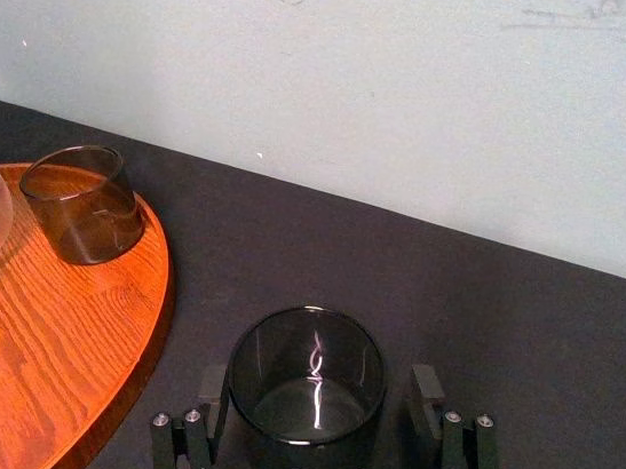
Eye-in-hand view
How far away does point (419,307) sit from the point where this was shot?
around 28.7 centimetres
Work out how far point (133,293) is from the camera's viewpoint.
around 29.5 centimetres
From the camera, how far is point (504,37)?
around 26.3 centimetres
